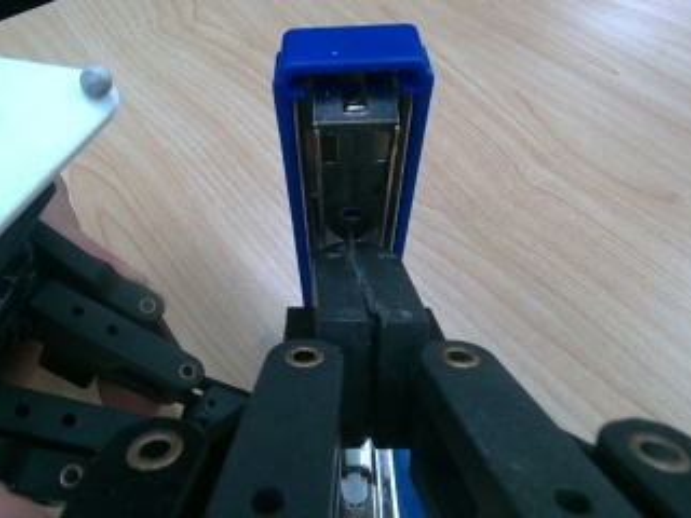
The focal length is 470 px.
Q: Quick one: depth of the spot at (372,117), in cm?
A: 8.7 centimetres
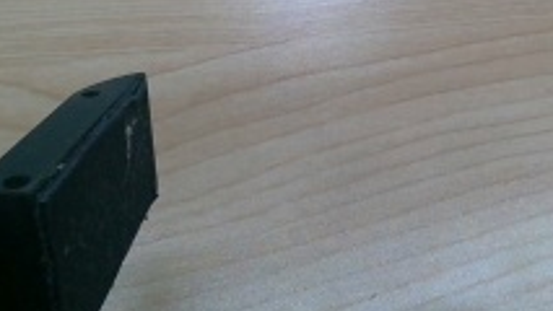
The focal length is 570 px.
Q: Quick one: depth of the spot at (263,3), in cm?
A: 16.7 centimetres
